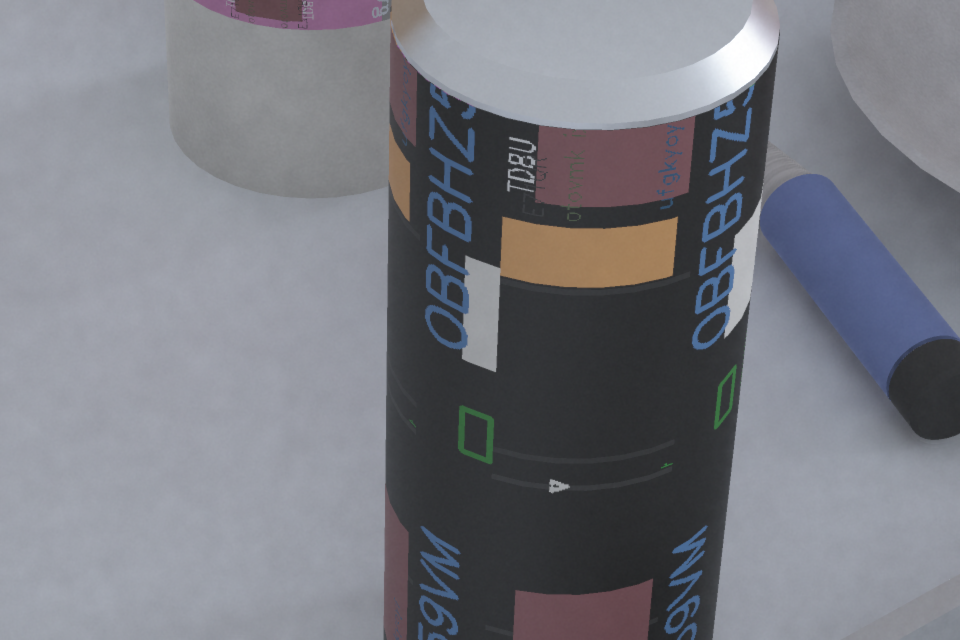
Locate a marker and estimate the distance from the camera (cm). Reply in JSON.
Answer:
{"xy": [864, 294], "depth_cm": 53.0}

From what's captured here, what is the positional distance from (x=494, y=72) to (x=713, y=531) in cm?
9.4

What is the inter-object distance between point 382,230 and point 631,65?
0.199 meters

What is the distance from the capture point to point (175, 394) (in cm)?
52.6

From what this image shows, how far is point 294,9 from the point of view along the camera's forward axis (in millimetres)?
547

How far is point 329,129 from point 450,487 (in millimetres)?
164

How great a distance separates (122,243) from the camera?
22.10 inches

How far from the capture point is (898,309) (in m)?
0.525

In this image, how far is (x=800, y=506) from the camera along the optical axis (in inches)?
19.94

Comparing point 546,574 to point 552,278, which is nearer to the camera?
point 552,278

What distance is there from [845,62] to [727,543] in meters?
0.123

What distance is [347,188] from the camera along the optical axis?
1.886 ft

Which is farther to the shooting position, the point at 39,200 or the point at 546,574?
the point at 39,200

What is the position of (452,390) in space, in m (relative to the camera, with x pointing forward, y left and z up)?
(0.404, 0.004, -0.010)

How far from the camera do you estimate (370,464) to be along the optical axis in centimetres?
51.2

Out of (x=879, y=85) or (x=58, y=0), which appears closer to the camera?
(x=879, y=85)

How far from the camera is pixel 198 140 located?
0.578 meters

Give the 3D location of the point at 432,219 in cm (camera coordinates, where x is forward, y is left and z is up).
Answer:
(39.0, 0.6, 1.4)
